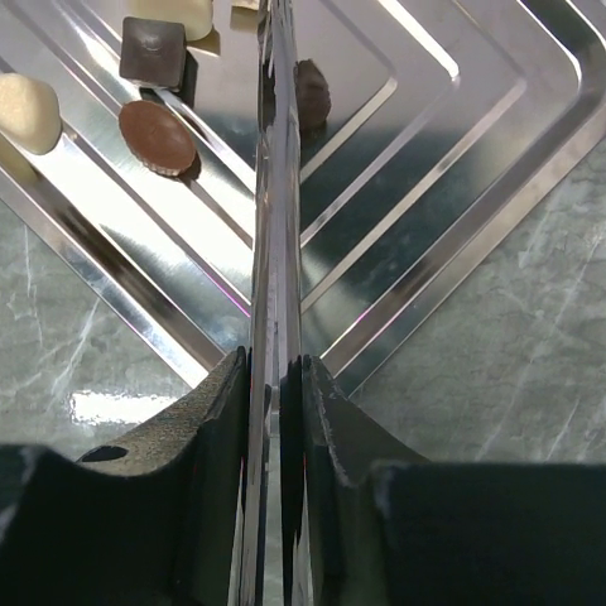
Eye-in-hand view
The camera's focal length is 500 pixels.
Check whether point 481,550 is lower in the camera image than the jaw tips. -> Yes.
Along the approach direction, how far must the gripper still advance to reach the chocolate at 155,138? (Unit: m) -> Looks like 0.111 metres.
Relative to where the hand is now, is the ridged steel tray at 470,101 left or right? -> The ridged steel tray at 470,101? right.
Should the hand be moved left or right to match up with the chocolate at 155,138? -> Left, as far as I can tell.
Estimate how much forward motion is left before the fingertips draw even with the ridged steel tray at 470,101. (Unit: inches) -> That'd be 5.8 inches.
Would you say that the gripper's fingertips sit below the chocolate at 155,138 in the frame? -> Yes.
